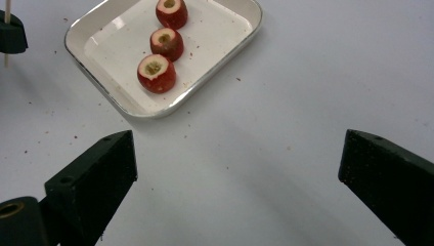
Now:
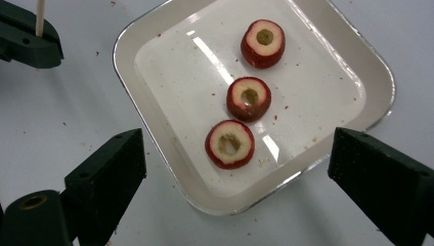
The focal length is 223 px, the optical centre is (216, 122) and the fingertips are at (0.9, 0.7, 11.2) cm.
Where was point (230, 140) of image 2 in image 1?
[154, 67]
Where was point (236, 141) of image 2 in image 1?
[158, 65]
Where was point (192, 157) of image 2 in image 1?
[133, 94]
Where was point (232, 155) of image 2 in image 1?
[156, 73]
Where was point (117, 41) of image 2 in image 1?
[67, 32]
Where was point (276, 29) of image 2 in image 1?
out of view
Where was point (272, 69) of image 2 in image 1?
[184, 27]
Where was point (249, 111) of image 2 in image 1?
[165, 46]
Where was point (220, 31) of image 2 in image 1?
[144, 16]
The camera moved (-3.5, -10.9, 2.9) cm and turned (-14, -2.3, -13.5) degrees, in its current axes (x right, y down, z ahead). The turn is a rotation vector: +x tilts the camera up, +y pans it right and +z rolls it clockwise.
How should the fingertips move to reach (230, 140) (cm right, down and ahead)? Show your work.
In image 1: (154, 67)
Lens distortion: small
Corrected for the turn = (154, 67) rotated by (14, 2.3, 13.5) degrees = (180, -8)
Shift in y = -8 − 140 = -148 px
Pixels from centre = -8 − 122 = -130 px
Depth = (focal length × move down − pixels from centre × move ahead) ÷ shift = (223 × (-10.9) − (-130) × 2.9) ÷ (-148) = (-2430.7 − (-377)) ÷ (-148) = -2053.7 ÷ (-148) = 13.9 cm
Right of the camera = (x − centre x) × depth ÷ focal length = (230 − 216) × 13.9 ÷ 223 = 0.9 cm
Down from the camera = (y − centre y) × depth ÷ focal length = (140 − 122) × 13.9 ÷ 223 = 1.1 cm
Offset = (right, down, depth) − fingertips = (0.9, 1.1, 13.9) − (0.9, 0.7, 11.2) = (0.0, 0.4, 2.7) cm
If I closed now, would that point be between the fingertips? no
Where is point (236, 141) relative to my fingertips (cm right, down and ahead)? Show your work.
In image 1: (158, 65)
Lens distortion: small
Corrected for the turn = (158, 65) rotated by (14, 2.3, 13.5) degrees = (185, -10)
Shift in y = -10 − 141 = -151 px
Pixels from centre = -10 − 122 = -132 px
Depth = (focal length × move down − pixels from centre × move ahead) ÷ shift = (223 × (-10.9) − (-132) × 2.9) ÷ (-151) = (-2430.7 − (-382.8)) ÷ (-151) = -2047.9 ÷ (-151) = 13.6 cm
Right of the camera = (x − centre x) × depth ÷ focal length = (236 − 216) × 13.6 ÷ 223 = 1.2 cm
Down from the camera = (y − centre y) × depth ÷ focal length = (141 − 122) × 13.6 ÷ 223 = 1.2 cm
Offset = (right, down, depth) − fingertips = (1.2, 1.2, 13.6) − (0.9, 0.7, 11.2) = (0.3, 0.5, 2.4) cm
If I closed now, would that point be between the fingertips? no
